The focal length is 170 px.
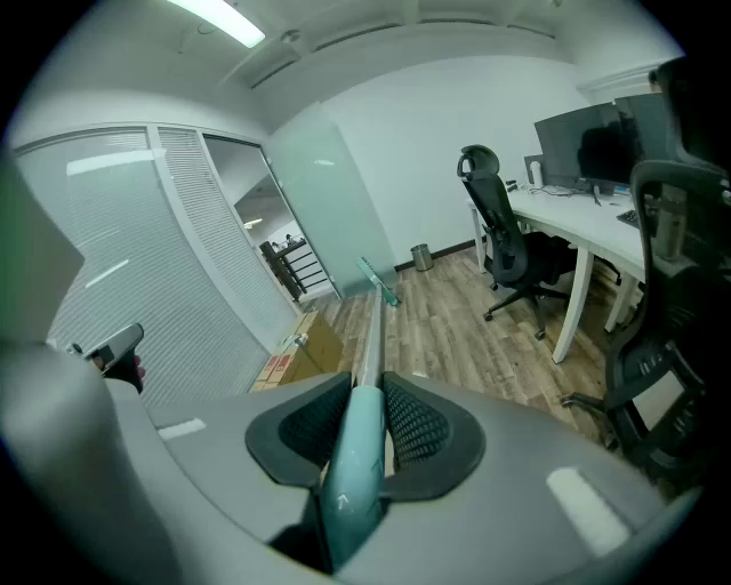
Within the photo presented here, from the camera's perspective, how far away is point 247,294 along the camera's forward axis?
3.551 feet

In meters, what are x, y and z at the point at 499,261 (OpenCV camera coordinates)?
(0.757, -0.157, 0.864)

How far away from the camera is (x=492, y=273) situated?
3.057 feet

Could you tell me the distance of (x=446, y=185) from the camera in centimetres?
182.1

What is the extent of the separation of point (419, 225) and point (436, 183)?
0.57 meters

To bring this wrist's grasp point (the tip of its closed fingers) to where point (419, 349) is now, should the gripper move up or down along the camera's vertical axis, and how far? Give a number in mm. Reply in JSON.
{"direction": "down", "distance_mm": 398}

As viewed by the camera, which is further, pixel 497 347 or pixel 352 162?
pixel 352 162

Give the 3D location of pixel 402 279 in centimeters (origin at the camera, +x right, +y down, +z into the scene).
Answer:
(42.3, -11.2, 223.1)

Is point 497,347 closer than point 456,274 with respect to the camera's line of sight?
Yes

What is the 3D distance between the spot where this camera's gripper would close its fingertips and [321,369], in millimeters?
1230

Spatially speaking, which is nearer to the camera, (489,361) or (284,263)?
(489,361)

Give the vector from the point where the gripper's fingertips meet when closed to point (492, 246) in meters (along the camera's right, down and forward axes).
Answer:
(0.729, -0.299, 0.770)

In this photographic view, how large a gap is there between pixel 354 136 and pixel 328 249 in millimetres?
1446

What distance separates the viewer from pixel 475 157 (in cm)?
64.9

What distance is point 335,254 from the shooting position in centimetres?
219.1

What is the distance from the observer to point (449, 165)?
5.564ft

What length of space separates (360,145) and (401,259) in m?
1.55

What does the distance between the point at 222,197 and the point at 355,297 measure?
1860 mm

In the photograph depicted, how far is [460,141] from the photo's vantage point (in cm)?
153.2

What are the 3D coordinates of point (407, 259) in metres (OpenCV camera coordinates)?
(0.510, -0.388, 2.338)

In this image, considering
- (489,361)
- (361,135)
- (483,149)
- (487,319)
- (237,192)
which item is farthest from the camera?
(237,192)

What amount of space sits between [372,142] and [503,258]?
1.90 meters

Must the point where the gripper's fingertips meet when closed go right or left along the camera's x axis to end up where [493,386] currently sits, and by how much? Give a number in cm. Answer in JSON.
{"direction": "right", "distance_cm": 68.3}

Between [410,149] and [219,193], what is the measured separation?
1993mm

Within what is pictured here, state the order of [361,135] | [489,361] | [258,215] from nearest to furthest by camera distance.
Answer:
[489,361] < [361,135] < [258,215]

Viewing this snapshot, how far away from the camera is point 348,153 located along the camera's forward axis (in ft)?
5.51

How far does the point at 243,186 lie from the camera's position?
2.19m
